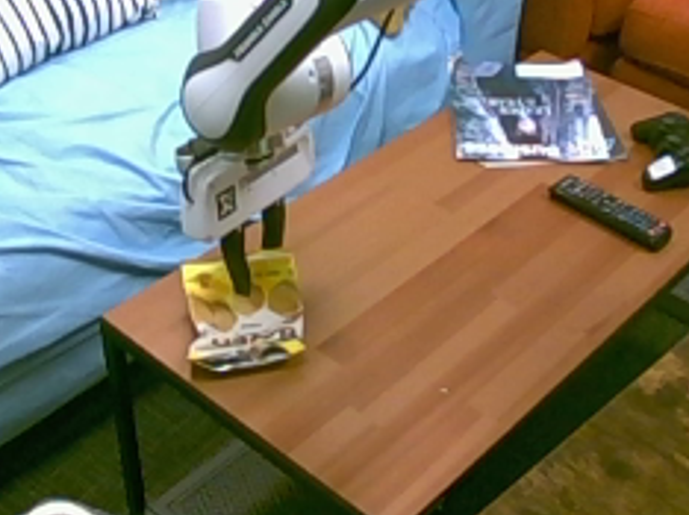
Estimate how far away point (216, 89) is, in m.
1.068
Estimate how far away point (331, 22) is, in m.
0.985
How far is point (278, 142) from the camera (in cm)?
124.1
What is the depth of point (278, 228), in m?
1.332
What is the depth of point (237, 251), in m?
1.272
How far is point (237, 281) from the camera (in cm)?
130.1
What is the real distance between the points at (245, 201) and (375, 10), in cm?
33.6
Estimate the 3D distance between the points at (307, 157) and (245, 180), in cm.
11.0
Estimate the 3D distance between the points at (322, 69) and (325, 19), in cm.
14.6
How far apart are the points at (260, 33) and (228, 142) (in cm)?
11.8
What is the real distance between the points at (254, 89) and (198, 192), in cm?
19.0
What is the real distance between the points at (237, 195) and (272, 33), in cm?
27.0
